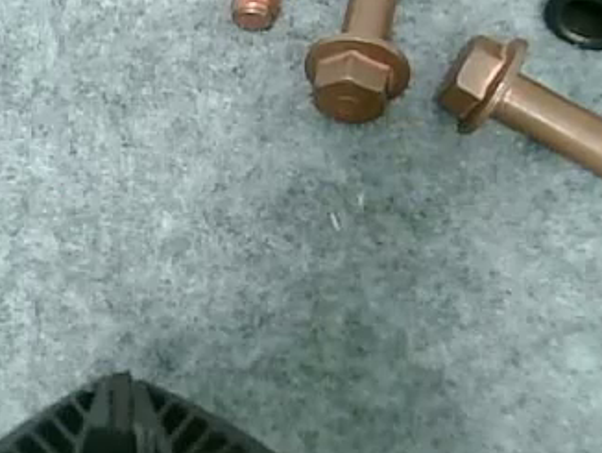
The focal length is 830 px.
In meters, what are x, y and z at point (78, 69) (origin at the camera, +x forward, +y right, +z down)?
(0.172, -0.046, -0.033)

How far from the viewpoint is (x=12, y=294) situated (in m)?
0.154

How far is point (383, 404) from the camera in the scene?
0.160 meters

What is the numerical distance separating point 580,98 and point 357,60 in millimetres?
53

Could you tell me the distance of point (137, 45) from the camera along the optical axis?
0.176 metres

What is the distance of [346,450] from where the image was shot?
0.512 feet

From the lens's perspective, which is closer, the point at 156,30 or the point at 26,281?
the point at 26,281

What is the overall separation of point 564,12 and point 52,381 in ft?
0.425

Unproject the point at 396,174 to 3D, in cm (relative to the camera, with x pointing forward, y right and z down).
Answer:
(17.6, 1.9, -1.1)

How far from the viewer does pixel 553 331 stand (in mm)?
171

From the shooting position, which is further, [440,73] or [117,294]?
[440,73]

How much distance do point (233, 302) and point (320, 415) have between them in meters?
0.027

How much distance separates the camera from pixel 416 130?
0.590ft

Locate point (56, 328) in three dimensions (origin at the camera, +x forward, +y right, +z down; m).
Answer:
(0.154, -0.046, 0.019)

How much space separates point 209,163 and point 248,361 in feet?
0.135

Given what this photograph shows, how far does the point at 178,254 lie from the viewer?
16.3cm

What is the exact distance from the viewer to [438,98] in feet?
0.576

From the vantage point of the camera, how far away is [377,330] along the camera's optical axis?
165 mm

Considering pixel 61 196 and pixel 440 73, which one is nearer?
pixel 61 196

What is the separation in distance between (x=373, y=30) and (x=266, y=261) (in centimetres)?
5.1
